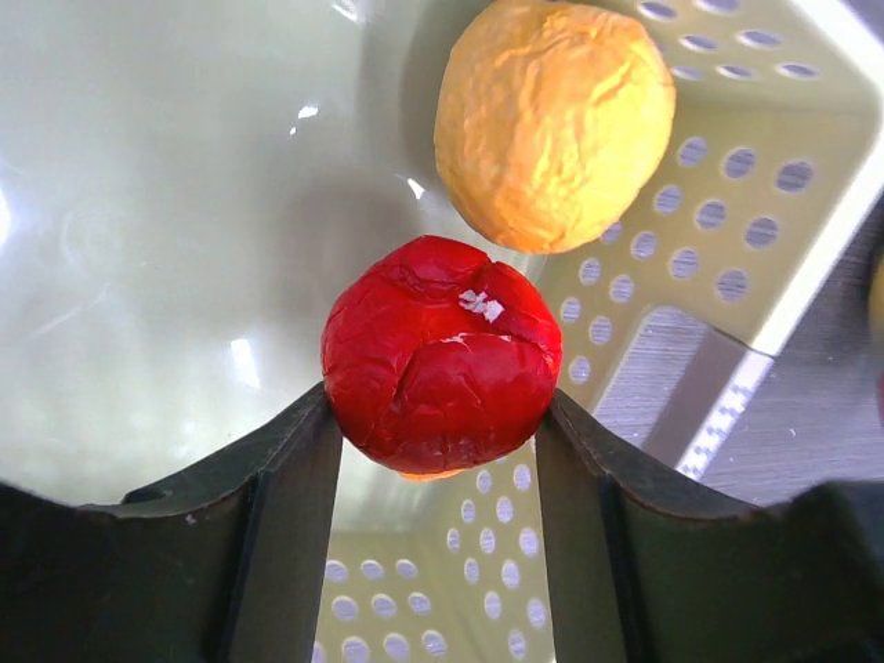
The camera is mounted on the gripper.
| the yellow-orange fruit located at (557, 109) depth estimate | 12.0 cm |
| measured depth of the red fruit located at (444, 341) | 11.6 cm |
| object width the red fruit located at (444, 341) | 5.4 cm |
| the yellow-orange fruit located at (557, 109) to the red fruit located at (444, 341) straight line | 5.7 cm |
